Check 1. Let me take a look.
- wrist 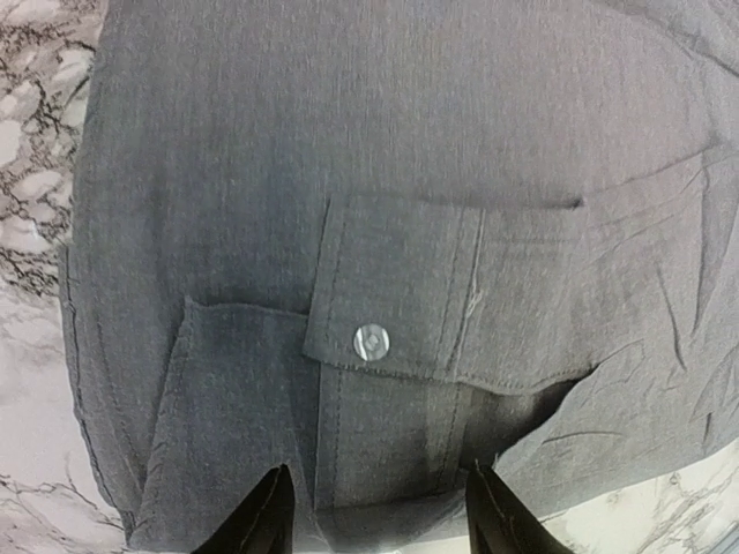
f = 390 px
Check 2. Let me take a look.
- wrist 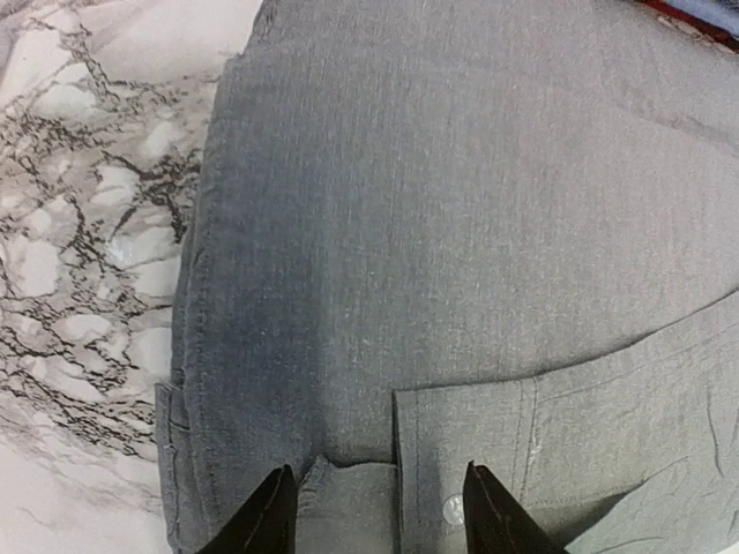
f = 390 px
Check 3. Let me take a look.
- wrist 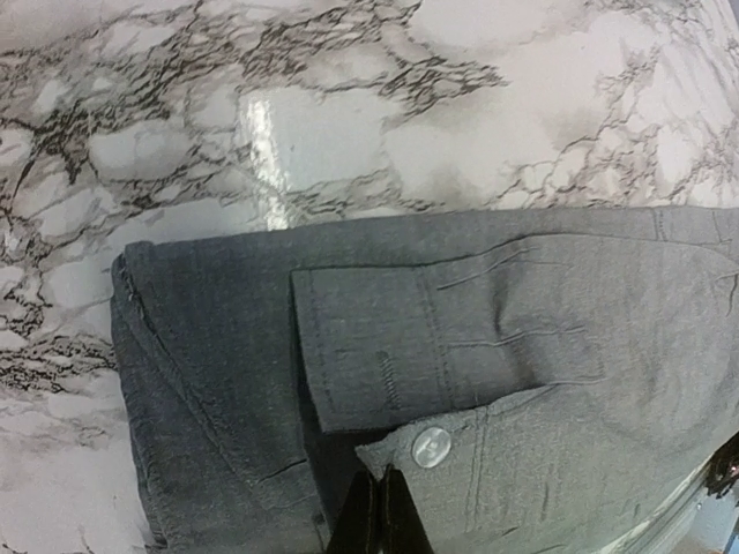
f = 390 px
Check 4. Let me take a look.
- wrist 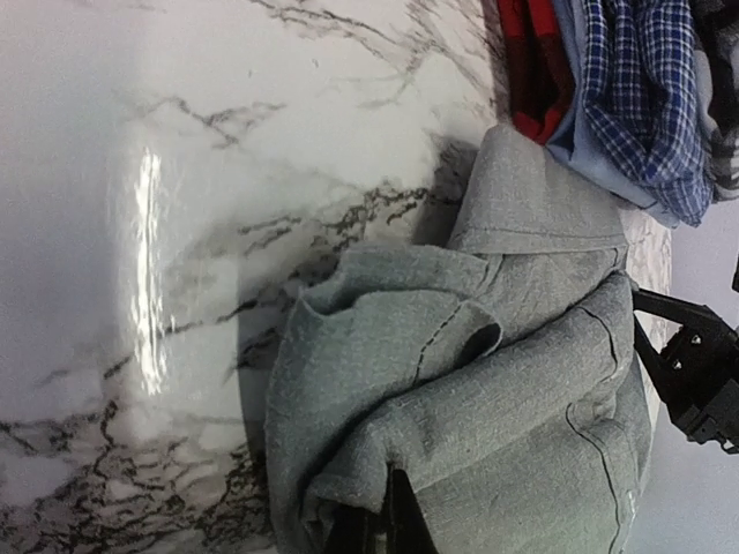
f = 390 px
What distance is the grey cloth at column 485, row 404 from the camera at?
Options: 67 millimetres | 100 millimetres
100 millimetres
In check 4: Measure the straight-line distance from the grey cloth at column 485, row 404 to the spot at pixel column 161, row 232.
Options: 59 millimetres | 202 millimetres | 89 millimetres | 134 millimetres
89 millimetres
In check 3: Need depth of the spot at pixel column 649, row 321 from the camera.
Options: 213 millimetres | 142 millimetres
213 millimetres
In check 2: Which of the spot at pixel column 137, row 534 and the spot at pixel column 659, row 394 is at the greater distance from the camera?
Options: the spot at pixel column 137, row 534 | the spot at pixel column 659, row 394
the spot at pixel column 659, row 394
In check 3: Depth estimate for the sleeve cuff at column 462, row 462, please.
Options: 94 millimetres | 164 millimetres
164 millimetres
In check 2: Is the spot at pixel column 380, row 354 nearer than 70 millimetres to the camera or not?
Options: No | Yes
No
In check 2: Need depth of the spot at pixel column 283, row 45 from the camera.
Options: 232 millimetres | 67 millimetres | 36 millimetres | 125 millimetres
125 millimetres
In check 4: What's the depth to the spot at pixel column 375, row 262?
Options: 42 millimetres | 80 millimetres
80 millimetres
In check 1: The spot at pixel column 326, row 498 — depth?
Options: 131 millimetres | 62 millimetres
131 millimetres
